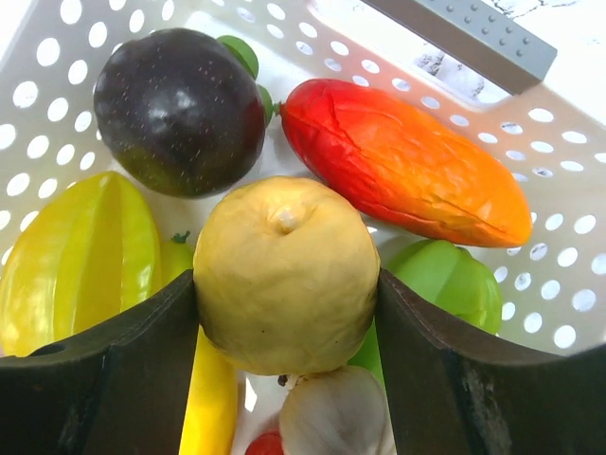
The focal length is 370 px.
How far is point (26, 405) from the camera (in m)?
0.052
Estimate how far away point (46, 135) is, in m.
0.123
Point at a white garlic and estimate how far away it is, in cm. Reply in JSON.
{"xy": [336, 412], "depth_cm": 12.9}
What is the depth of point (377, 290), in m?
0.133
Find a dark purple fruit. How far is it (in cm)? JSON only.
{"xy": [180, 109], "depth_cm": 12.2}
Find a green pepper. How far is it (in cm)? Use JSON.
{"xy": [445, 284], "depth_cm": 15.1}
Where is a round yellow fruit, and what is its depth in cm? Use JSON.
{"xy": [284, 270], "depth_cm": 11.0}
